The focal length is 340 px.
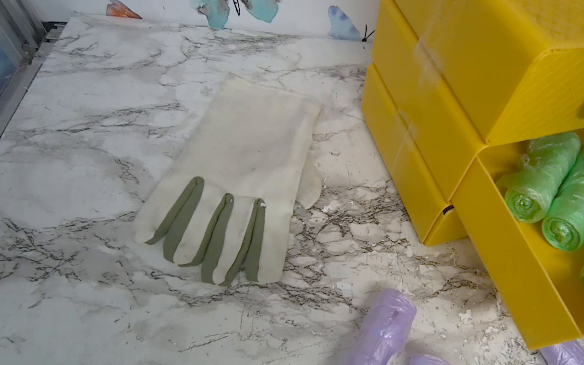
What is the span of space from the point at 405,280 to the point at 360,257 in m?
0.052

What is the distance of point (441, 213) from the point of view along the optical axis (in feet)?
0.981

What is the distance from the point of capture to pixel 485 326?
0.297 meters

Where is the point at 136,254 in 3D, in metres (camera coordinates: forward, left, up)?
(0.354, 0.141, -0.065)

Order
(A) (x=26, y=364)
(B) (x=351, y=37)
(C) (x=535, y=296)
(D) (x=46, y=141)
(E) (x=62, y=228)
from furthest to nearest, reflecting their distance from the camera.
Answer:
(B) (x=351, y=37) > (D) (x=46, y=141) > (E) (x=62, y=228) > (A) (x=26, y=364) > (C) (x=535, y=296)

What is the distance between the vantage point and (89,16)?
1.880 feet

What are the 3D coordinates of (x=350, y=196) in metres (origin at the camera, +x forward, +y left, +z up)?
(0.389, -0.070, -0.016)

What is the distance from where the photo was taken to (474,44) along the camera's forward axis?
228 mm

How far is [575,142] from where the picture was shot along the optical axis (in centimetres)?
27.2

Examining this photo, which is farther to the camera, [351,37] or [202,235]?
[351,37]

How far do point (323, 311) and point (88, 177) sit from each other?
276 mm

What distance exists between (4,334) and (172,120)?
245 mm

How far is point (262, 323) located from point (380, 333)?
0.352ft

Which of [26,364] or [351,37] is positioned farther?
[351,37]

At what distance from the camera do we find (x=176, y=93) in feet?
1.580

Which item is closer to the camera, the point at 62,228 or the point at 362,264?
the point at 362,264

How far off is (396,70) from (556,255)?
0.225 meters

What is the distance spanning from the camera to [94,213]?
14.97 inches

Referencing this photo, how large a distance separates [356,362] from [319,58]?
41.6 cm

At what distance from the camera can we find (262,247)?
1.129ft

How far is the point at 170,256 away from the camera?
0.344 meters

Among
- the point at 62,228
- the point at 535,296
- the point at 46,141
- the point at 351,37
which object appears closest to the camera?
the point at 535,296

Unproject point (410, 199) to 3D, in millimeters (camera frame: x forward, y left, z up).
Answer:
(353, -130, -17)
